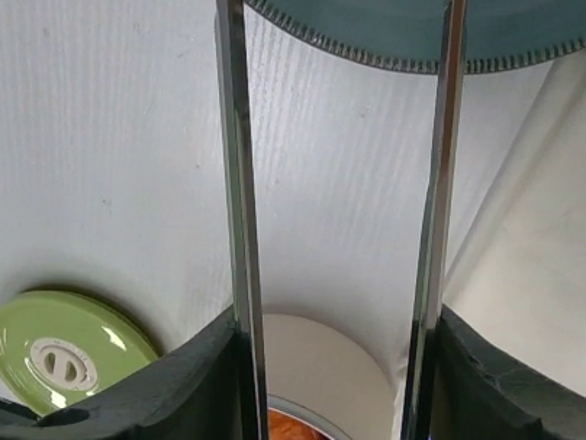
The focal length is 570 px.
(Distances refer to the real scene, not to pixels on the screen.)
Pixel (16, 92) and pixel (36, 340) are 14.9 cm apart.
Between pixel (202, 106) and pixel (554, 212), the distance is 15.1 cm.
The camera's distance to pixel (269, 209) comes out to 26.5 cm.
A string stretched from pixel (269, 209) to pixel (443, 360) would measure 16.4 cm.
The depth of pixel (202, 106) is 24.9 cm.
Of the two, pixel (318, 2) and pixel (443, 360), the farther is pixel (318, 2).
Pixel (36, 340) appears at a camera distance of 34.3 cm.
Pixel (16, 92) is more remote from the camera than pixel (554, 212) by 6.5 cm.
